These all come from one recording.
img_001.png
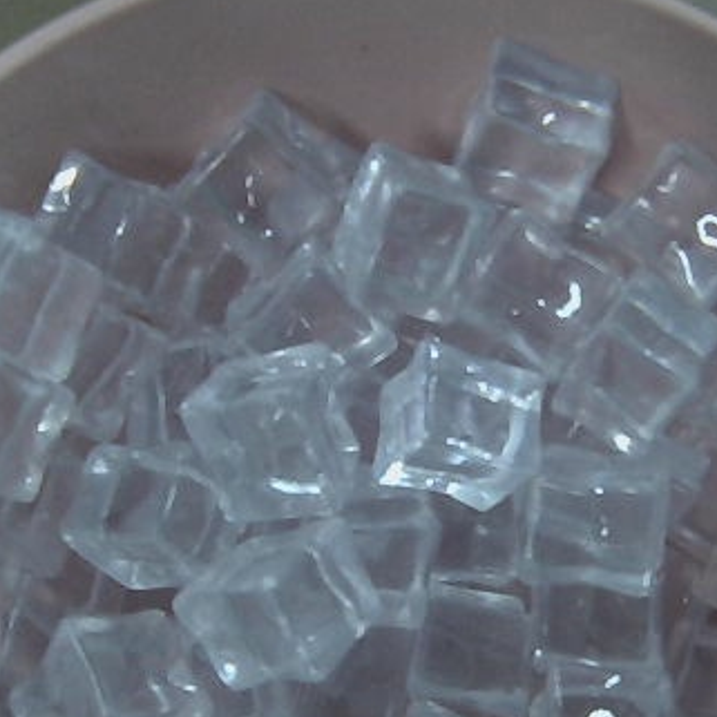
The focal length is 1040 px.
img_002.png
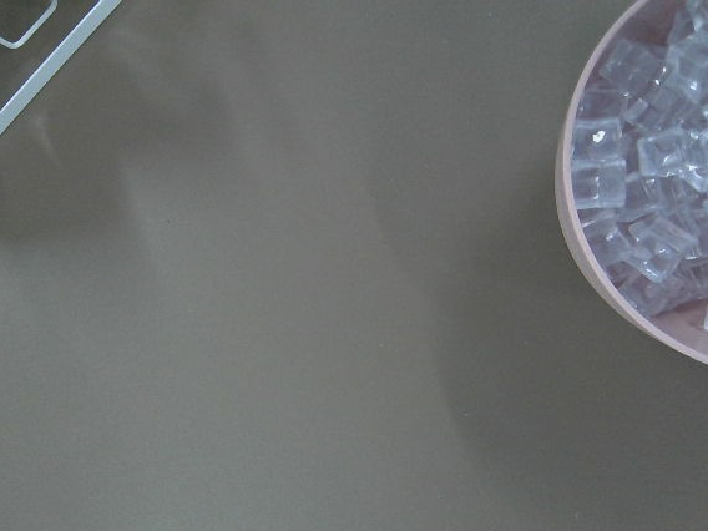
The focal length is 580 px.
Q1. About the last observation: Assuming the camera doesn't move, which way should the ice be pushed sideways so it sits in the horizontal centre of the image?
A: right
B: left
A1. B

